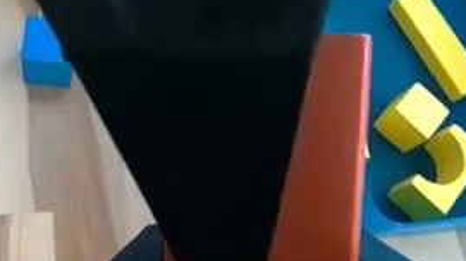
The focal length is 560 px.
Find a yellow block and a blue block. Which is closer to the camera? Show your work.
Yellow block: at (434, 40), depth: about 41.6 cm
Blue block: at (49, 72), depth: about 33.8 cm
Compare the depths: 33.8 < 41.6
Closer: blue block
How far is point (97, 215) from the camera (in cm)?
33.1
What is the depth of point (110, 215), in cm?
33.3
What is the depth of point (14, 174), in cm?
32.9
